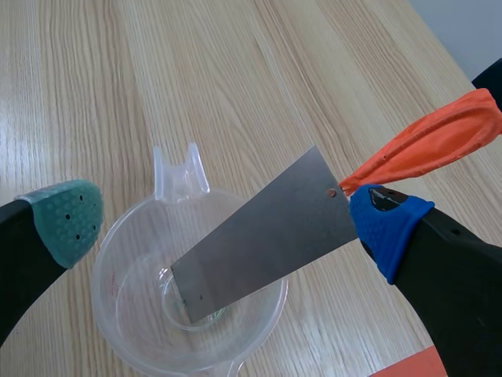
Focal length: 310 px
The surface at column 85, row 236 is 14.6cm above the table.
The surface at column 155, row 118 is 0.0cm above the table.
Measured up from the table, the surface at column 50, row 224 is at 16.0cm.
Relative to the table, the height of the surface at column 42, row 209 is 16.4cm.
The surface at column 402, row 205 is 17.7cm above the table.
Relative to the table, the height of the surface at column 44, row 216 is 16.3cm.
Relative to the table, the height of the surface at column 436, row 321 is 17.4cm.
